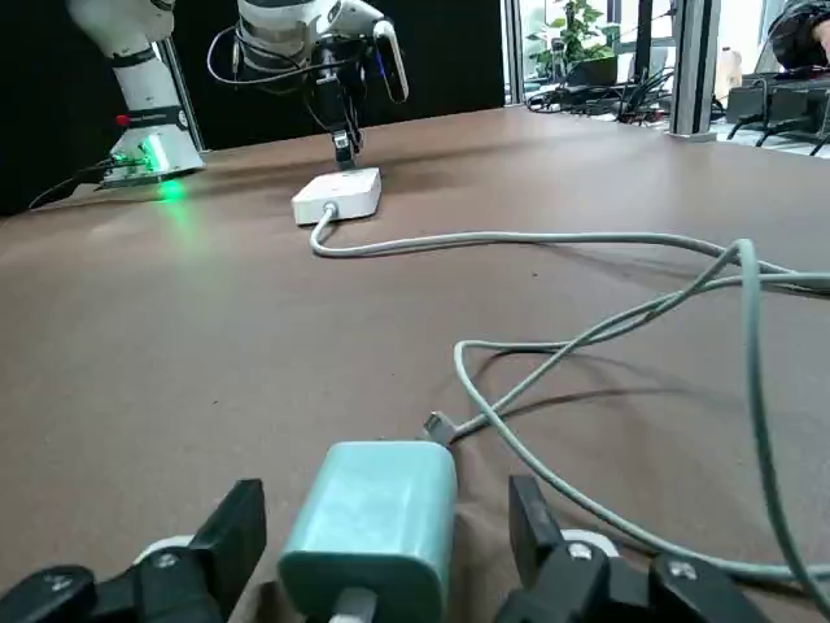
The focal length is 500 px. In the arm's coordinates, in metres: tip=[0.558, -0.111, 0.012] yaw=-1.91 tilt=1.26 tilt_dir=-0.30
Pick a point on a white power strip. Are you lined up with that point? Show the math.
White power strip: at (353, 191)
Spot straight below the gripper: (389, 489)
Gap right in the image ~ -0.057 m
Gap up in the image ~ 0.423 m
Image right, in the arm's axes = (cos(yaw), sin(yaw)) = (cos(-1.91), sin(-1.91)) = (-0.333, -0.943)
Image up, in the arm's axes = (-sin(yaw), cos(yaw)) = (0.943, -0.333)
Move = gap right * image right + gap up * image up = -0.057 * (-0.333, -0.943) + 0.423 * (0.943, -0.333) = (0.418, -0.087) m
New position = tip + move = (0.558, -0.111) + (0.418, -0.087) = (0.976, -0.198) m
Length of the move = sqrt(0.418**2 + (-0.087)**2) = 0.427 m
Lined up (within 0.02 m)? 0.427 >= 0.02, so no
